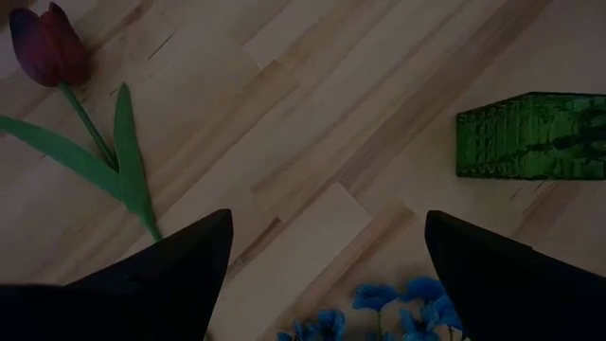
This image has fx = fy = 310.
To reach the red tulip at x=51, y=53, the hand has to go left.
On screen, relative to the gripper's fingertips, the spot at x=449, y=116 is higher.
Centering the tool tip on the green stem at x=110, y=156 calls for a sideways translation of 146 millimetres left.
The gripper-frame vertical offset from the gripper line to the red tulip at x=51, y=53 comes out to 61 millimetres up.
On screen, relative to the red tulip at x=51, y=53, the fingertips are lower.
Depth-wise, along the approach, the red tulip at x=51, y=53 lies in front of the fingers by 104 millimetres.
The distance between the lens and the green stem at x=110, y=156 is 211 millimetres.
